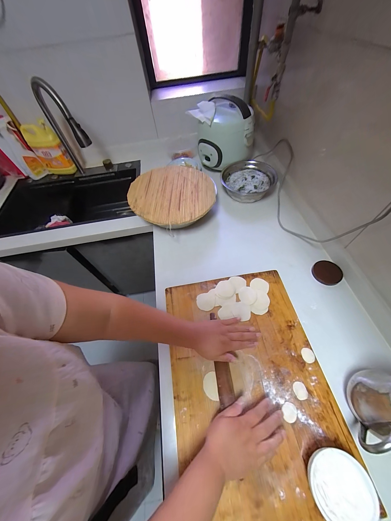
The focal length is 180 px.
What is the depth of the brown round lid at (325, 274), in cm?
58.3
